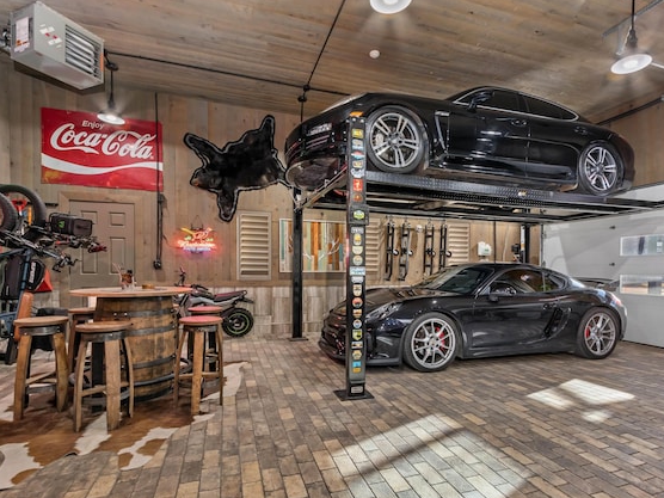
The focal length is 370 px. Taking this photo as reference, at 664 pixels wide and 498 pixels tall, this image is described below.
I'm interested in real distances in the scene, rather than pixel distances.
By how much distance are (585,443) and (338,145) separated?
293cm

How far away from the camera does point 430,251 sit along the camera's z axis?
6872mm

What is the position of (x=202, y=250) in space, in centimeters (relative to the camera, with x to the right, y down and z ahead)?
(-206, 2, 609)

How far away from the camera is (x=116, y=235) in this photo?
228 inches

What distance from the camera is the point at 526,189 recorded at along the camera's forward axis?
408cm

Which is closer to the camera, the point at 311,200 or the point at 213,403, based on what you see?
the point at 213,403

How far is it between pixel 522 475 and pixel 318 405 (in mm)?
1559

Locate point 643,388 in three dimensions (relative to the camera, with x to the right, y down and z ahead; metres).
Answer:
(2.93, 1.32, 3.36)

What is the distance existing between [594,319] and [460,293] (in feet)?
6.09

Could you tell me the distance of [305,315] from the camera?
6459mm

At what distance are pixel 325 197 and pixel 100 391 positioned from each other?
10.1 ft

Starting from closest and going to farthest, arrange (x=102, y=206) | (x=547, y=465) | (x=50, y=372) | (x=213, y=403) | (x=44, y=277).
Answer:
(x=547, y=465), (x=213, y=403), (x=50, y=372), (x=44, y=277), (x=102, y=206)

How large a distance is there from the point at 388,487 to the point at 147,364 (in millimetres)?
2145

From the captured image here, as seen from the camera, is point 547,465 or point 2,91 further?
point 2,91

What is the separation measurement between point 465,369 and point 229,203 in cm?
437

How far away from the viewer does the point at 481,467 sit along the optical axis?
2046 mm

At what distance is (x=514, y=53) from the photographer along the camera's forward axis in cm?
456

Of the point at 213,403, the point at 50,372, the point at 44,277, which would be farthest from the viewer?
the point at 44,277

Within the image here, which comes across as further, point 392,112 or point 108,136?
point 108,136

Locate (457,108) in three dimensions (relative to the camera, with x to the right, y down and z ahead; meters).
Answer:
(1.33, -1.49, 3.87)

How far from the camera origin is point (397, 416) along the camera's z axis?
2.77m

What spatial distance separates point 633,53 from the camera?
132 inches

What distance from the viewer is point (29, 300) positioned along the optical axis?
336 centimetres
